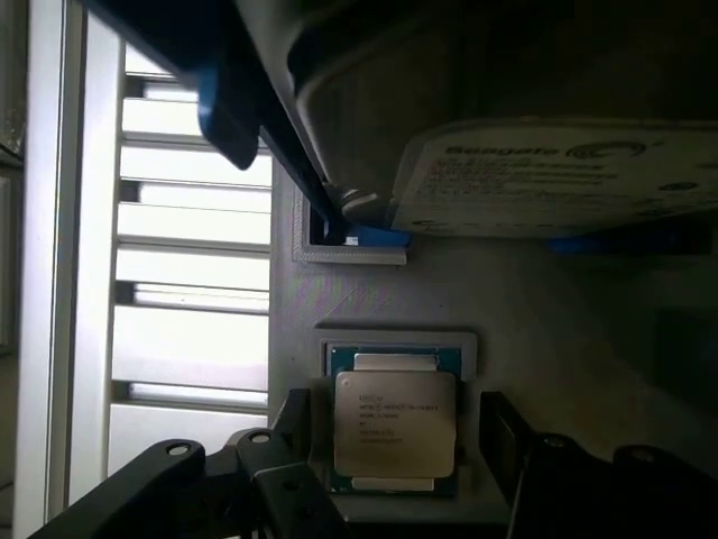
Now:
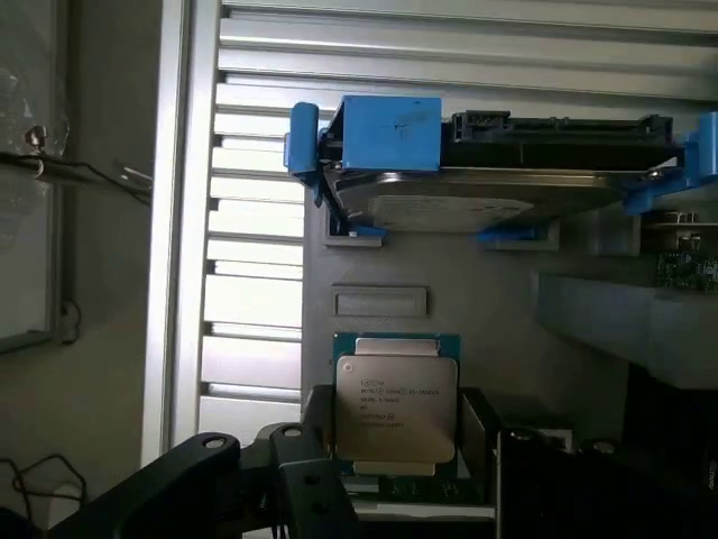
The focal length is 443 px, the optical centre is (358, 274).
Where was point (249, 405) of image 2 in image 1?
hidden
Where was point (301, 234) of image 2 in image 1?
[264, 239]
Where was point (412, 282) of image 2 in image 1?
[451, 318]
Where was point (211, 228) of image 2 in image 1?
[121, 231]
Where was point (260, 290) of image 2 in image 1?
[201, 330]
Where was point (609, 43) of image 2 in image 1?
out of view
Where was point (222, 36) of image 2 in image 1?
out of view
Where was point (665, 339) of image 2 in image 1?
out of view
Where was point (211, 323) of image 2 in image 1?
[123, 384]
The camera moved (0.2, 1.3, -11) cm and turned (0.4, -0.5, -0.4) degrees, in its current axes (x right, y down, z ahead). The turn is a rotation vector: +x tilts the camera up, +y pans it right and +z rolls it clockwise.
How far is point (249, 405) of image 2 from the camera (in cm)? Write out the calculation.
Match in image 1: hidden, so can't triangulate
Depth by eye: about 28.6 cm
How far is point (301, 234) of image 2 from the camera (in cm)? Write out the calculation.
Match in image 1: (264, 239)
Lens distortion: small
With the camera's turn undone = (264, 239) rotated by (-0.4, 0.5, 0.4) degrees = (268, 242)
Parallax in x = 268 - 301 = -33 px
Pixels from centre = 268 - 358 = -90 px
Depth = (focal length * move right - pixels from centre * move ahead) / parallax = (443 * 0.2 - (-90) * (-11)) / (-33) = (88.6 - 990) / (-33) = -901.4 / (-33) = 27.3 cm
